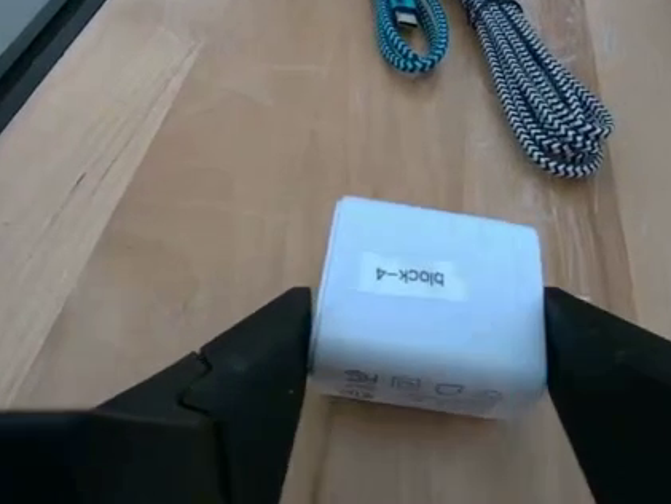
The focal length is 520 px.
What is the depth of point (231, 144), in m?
0.156
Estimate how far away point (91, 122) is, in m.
0.157
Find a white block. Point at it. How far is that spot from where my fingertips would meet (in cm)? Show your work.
Where the fingertips would meet: pixel (422, 308), depth ≈ 10.9 cm
White block: pixel (427, 308), depth ≈ 9.8 cm
Forward = object depth − fingertip depth = 9.8 − 10.9 = -1.1 cm
Right of the fingertips ≈ 0.0 cm
Down from the fingertips ≈ -0.2 cm
Straight-line distance = √(forward² + right² + down²) = √((-1.1)² + 0.0² + (-0.2)²) = 1.1 cm
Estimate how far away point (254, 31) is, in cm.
18.7
